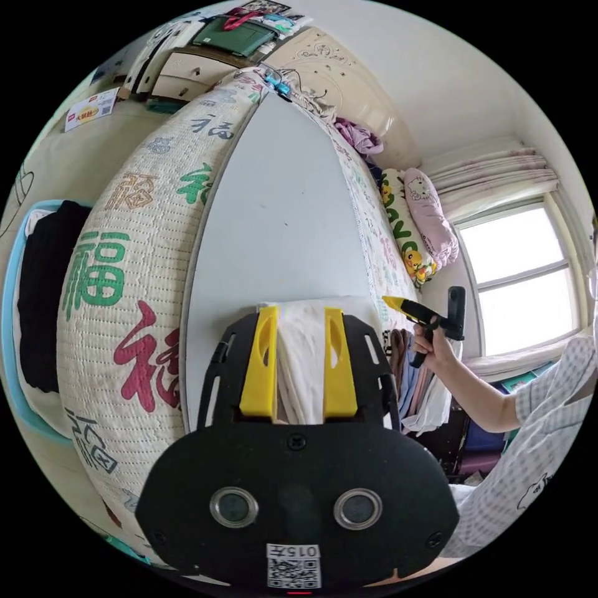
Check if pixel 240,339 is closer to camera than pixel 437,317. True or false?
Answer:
True
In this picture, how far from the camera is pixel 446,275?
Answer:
51.1 in
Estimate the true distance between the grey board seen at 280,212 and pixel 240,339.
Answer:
10.3 in
